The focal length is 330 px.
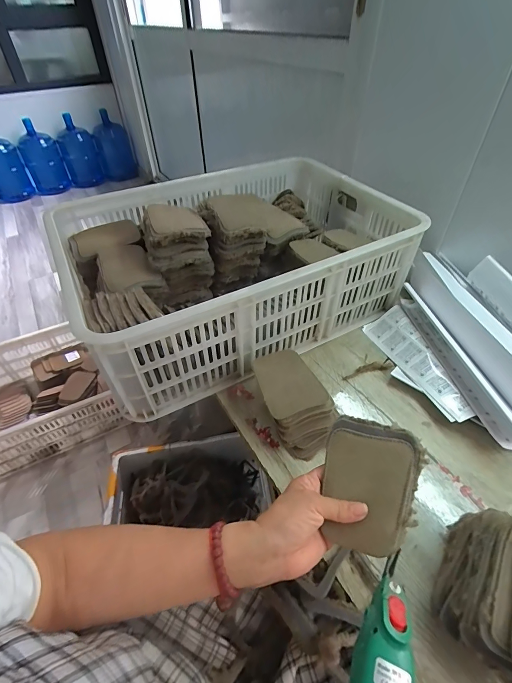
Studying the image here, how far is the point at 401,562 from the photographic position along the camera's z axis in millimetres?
401

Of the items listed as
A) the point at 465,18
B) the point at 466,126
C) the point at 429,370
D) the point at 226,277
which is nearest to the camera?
the point at 429,370

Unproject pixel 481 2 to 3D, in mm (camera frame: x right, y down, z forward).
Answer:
(483, -724, 712)

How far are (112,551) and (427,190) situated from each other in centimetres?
113.1

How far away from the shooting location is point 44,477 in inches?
41.74

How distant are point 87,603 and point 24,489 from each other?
98.0cm

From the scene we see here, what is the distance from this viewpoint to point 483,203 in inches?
28.44

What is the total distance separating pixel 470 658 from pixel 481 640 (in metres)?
0.072

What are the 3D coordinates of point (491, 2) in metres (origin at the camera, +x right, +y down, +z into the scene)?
(0.503, -0.722, 0.709)

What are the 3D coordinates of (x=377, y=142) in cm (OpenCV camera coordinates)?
(34.1, -55.7, 93.3)

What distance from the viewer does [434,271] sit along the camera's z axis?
0.683 meters

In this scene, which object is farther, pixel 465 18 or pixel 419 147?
pixel 419 147

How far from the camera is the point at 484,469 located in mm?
481

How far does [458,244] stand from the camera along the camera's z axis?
0.781 m

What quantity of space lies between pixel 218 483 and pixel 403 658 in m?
0.674

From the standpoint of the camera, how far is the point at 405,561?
1.317 feet

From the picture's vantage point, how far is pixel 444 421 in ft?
1.732

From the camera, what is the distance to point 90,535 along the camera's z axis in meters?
0.315

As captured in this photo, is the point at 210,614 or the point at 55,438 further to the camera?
the point at 55,438

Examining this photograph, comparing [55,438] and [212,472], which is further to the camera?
[55,438]

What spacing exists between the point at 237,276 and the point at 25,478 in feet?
3.209

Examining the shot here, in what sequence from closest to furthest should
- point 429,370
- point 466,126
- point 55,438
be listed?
point 429,370 < point 466,126 < point 55,438

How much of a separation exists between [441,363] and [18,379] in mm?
1533
